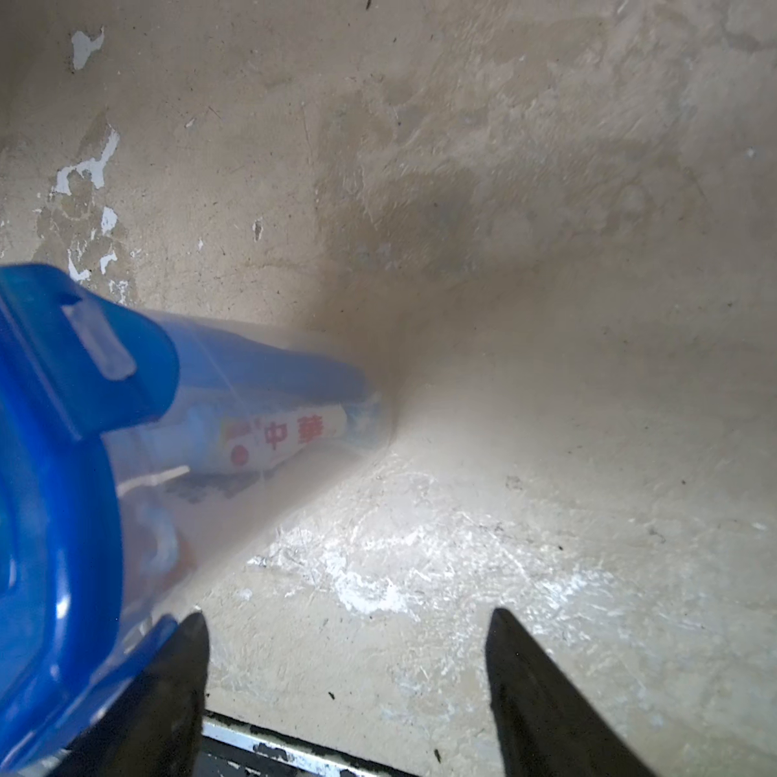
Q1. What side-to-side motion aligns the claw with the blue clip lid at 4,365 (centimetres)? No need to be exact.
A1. Laterally, the blue clip lid at 4,365 lies away from the gripper tips by 5 cm to the left.

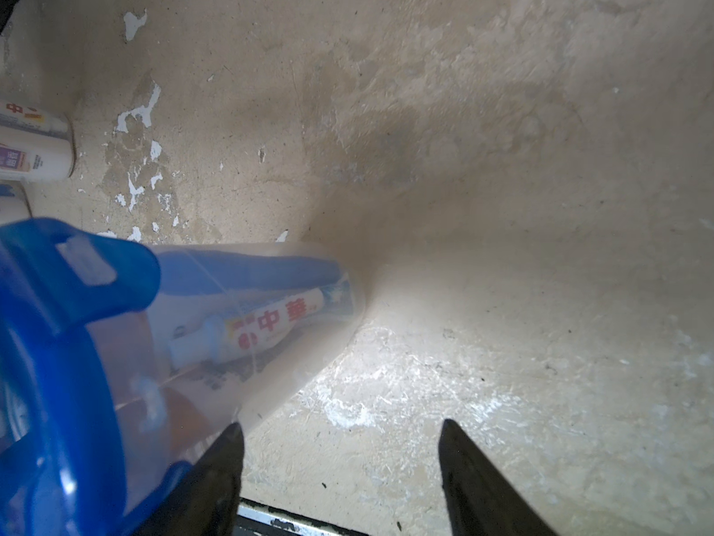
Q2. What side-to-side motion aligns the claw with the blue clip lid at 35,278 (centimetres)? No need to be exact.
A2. Laterally, the blue clip lid at 35,278 lies away from the gripper tips by 6 cm to the left.

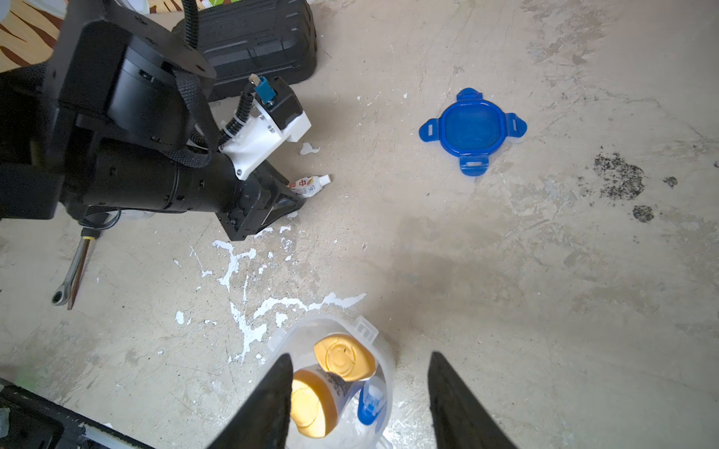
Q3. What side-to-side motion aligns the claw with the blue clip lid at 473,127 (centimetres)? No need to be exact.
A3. Laterally, the blue clip lid at 473,127 lies away from the gripper tips by 15 cm to the right.

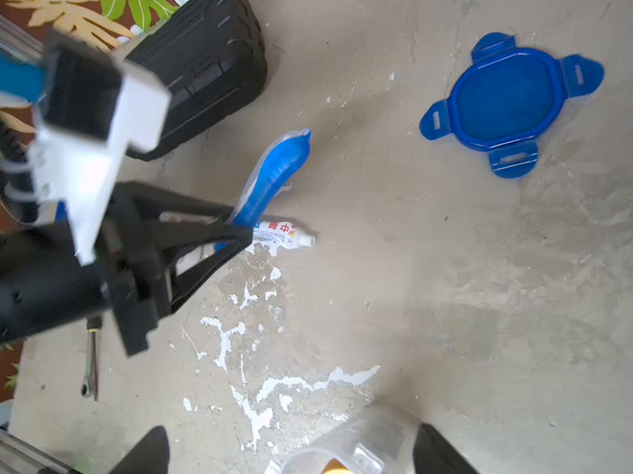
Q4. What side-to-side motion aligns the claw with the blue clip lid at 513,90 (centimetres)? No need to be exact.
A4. Laterally, the blue clip lid at 513,90 lies away from the gripper tips by 19 cm to the right.

